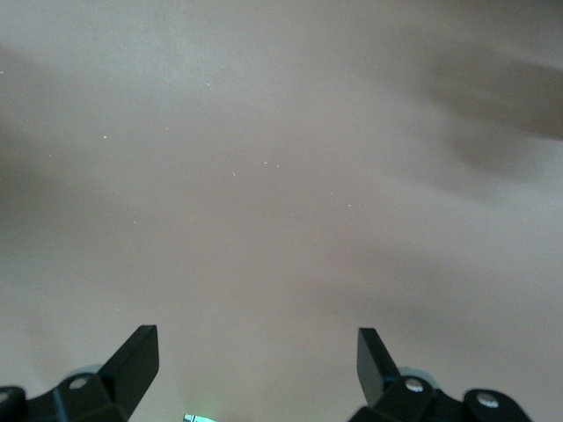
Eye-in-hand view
the spot at column 131, row 231 camera distance	585 mm
the spot at column 339, row 53 distance from viewpoint	506 mm
estimated depth of the spot at column 226, row 284	594 mm
real distance the spot at column 131, row 231 to the spot at column 347, row 31	474 mm
